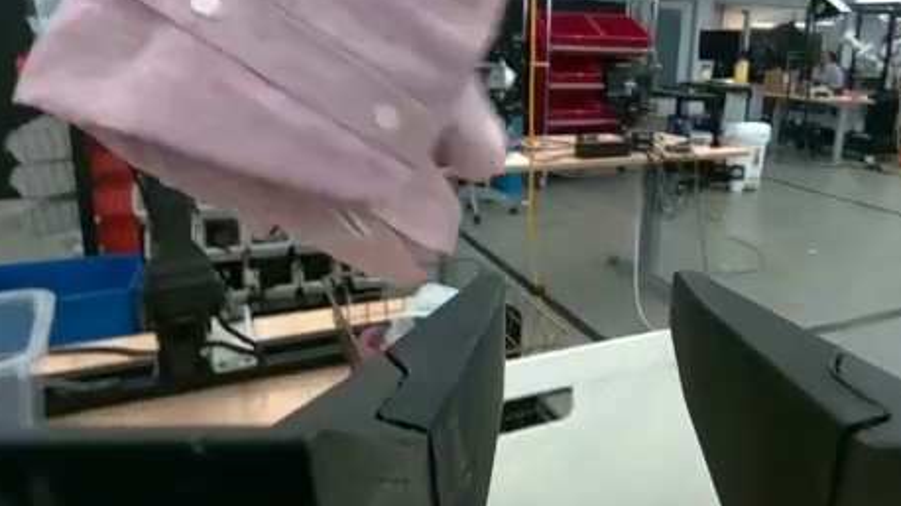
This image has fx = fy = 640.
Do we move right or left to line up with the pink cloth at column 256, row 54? Left
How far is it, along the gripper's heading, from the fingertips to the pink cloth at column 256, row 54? Approx. 8.9 inches
